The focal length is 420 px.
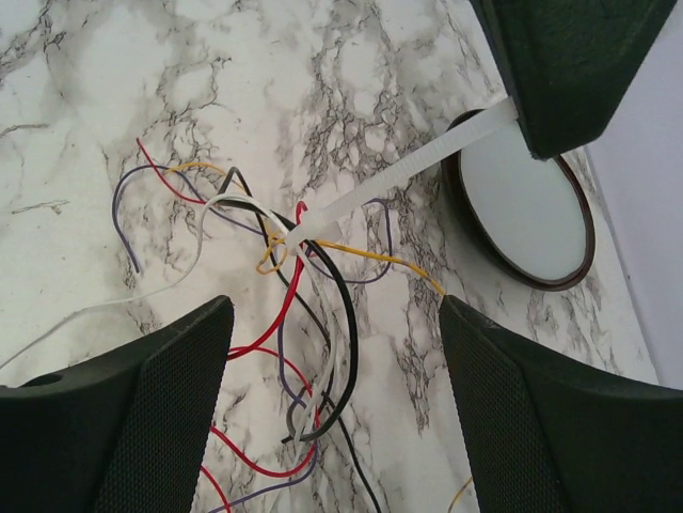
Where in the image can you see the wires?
(348, 298)

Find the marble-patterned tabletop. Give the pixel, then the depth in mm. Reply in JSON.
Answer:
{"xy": [107, 86], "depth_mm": 297}

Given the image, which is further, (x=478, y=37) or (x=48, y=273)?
(x=478, y=37)

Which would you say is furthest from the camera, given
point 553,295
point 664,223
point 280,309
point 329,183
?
point 664,223

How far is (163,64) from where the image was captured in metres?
0.324

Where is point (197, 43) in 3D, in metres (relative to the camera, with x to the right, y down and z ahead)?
(-0.121, -0.179, 0.346)

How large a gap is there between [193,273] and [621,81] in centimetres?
25.5

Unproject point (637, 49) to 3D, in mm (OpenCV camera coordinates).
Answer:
(49, -35, 70)

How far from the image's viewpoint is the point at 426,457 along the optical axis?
11.86 inches

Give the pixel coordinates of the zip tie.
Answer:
[394,174]

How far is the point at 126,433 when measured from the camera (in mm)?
76

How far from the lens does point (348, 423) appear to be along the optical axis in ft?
0.937

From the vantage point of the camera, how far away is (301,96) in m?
0.375

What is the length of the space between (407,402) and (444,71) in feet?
1.243

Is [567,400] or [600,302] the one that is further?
[600,302]

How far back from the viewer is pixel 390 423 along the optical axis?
0.981ft

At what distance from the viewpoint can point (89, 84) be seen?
0.292 metres

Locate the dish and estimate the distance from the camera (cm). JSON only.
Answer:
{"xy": [523, 208], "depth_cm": 42.4}

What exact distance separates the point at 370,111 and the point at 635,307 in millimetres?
396

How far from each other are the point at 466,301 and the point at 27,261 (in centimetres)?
32.3

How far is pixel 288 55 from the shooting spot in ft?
1.271
